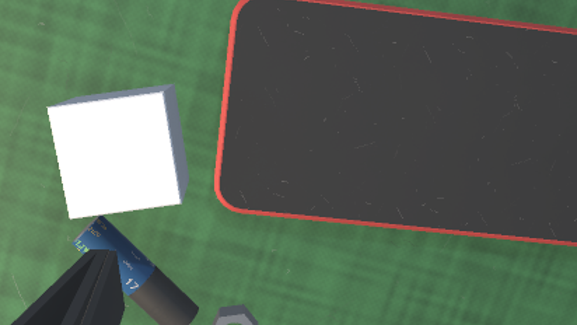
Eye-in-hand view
How far from the camera would you say the block at (121,150) is?
1: 2.5 inches
2: 6.8 inches
3: 4.2 inches
-> 2
Please report the distance between the lens and the phone at (441,121).
1: 8.2 inches
2: 12.5 inches
-> 1
I want to know how far the battery at (140,278) is from the camera.
1: 2.5 inches
2: 4.5 inches
3: 1.4 inches
4: 8.0 inches
-> 4
Find the distance between the block at (121,150) and the battery at (140,278).
1: 2.1 inches
2: 9.2 inches
3: 4.4 inches
4: 19.2 inches
-> 1
Give me the depth of the spot at pixel (42,173).
1: 5.1 inches
2: 8.1 inches
3: 13.1 inches
4: 3.2 inches
-> 2
